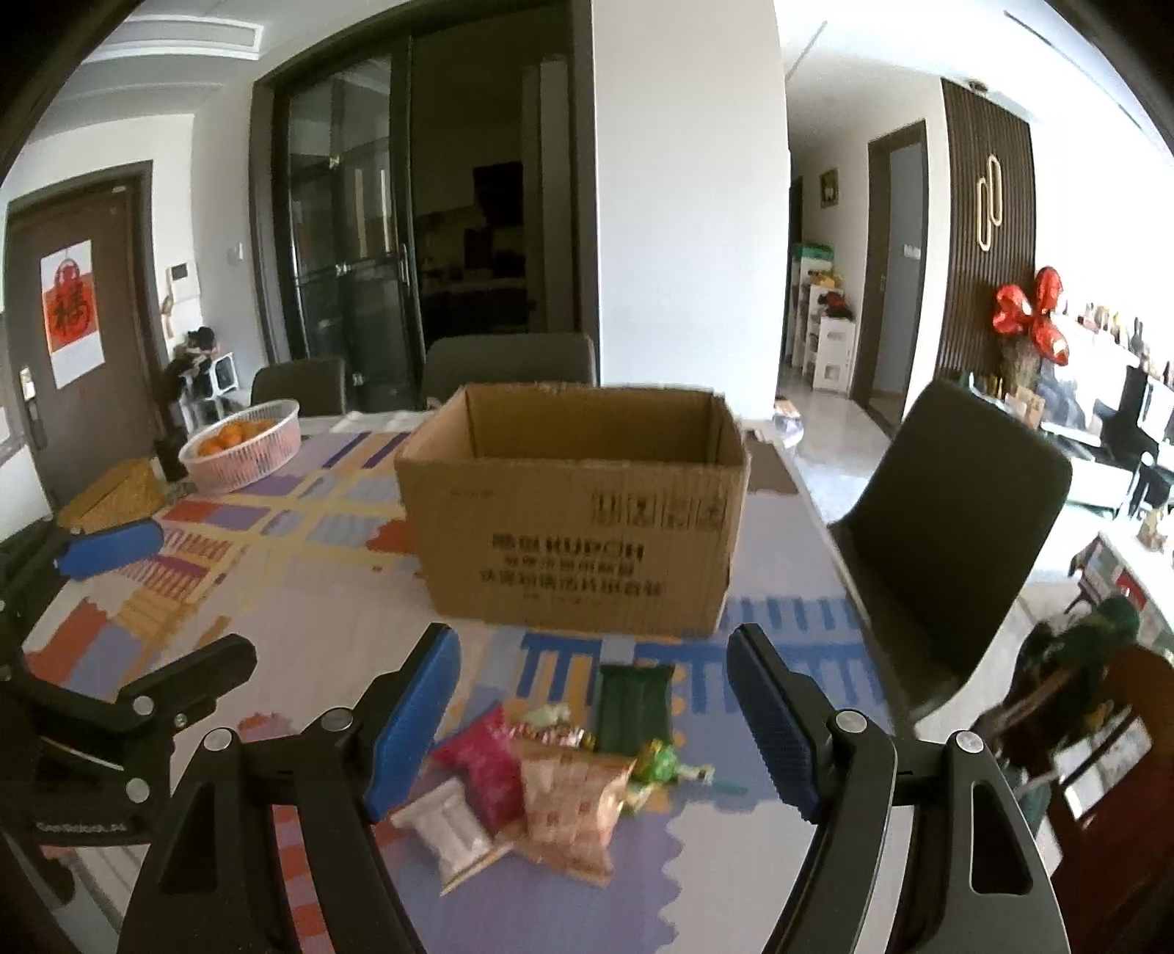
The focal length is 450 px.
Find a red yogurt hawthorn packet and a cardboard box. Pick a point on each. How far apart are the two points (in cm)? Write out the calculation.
Red yogurt hawthorn packet: pixel (478, 750), depth ≈ 22.7 cm
Cardboard box: pixel (556, 505), depth ≈ 27.8 cm
Offset across the image ≈ 14.7 cm
Depth offset = 27.8 − 22.7 = 5.1 cm
Total distance = √(offset across the image² + depth offset²) = √(14.7² + 5.1²) = 15.6 cm
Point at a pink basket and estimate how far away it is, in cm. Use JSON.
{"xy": [254, 459], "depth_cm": 57.3}
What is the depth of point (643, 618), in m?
0.327
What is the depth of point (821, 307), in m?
3.103
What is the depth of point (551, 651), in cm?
33.0
